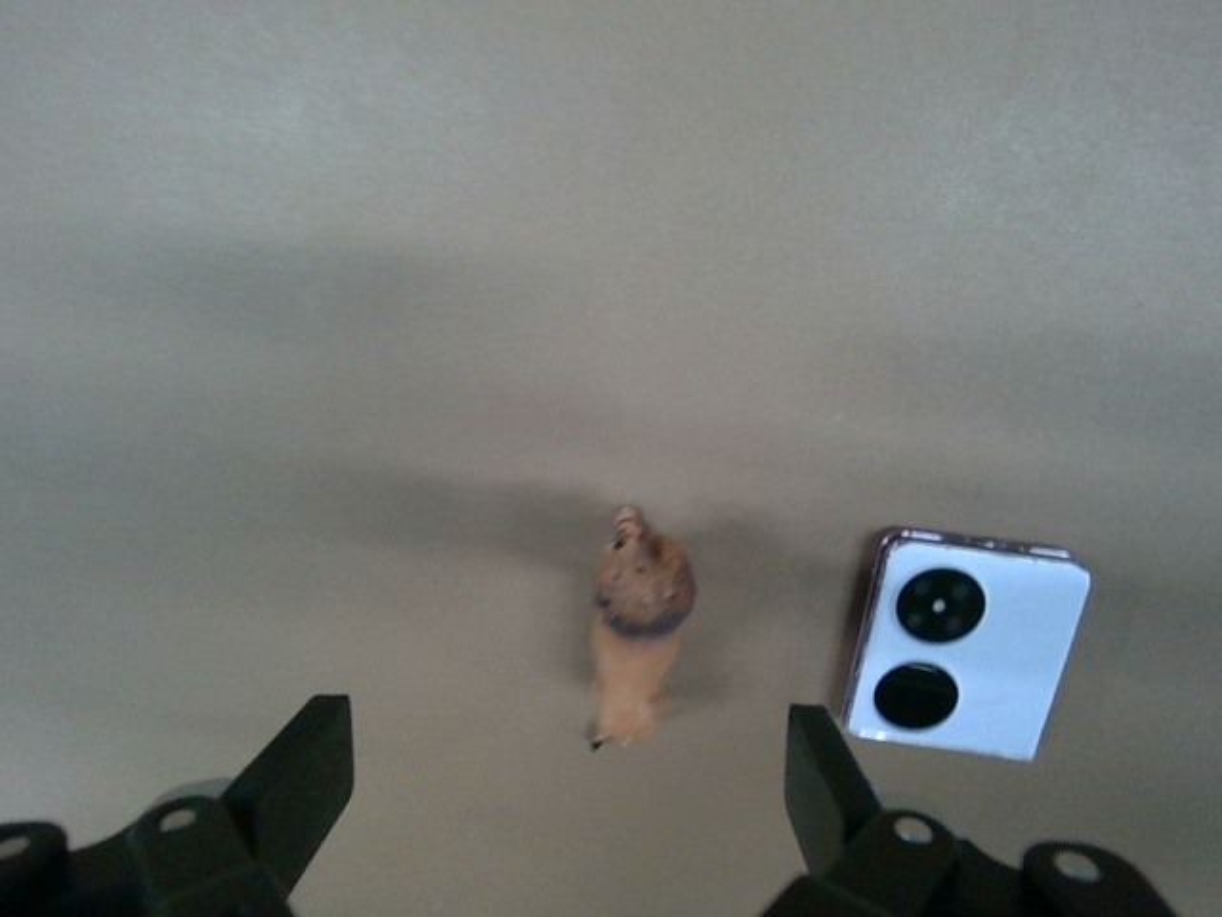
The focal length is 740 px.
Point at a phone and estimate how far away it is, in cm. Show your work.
Position in the image: (969, 625)
Opposite edges: (952, 750), (982, 538)
Apparent span = √((982 − 952)² + (750 − 538)²) = 214 px
Real span ≈ 8.5 cm
Distance = focal length × real span / apparent span = 740 × 8.5 / 214 = 29.4 cm
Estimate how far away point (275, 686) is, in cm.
33.7
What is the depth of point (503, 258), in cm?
27.0
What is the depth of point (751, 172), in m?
0.252
